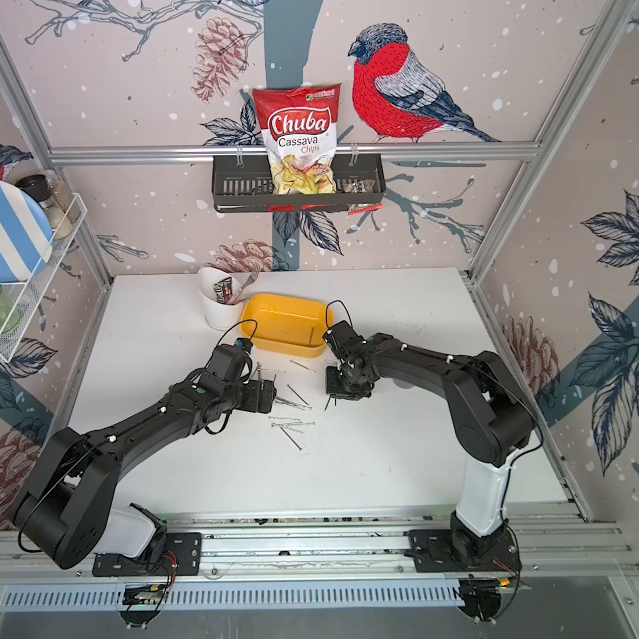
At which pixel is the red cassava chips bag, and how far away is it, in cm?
(298, 122), 81.4 cm
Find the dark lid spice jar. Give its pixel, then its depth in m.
(38, 185), 0.809 m
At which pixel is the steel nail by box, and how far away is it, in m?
(296, 362), 1.034 m
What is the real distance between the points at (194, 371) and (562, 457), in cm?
88.6
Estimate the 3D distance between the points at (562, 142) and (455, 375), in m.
0.745
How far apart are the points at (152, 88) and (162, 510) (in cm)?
92.0
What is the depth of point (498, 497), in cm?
58.8
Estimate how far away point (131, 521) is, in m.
0.580
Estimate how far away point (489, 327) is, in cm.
112.9
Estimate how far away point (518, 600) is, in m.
0.688
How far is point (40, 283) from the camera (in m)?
0.789
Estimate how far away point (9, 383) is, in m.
0.845
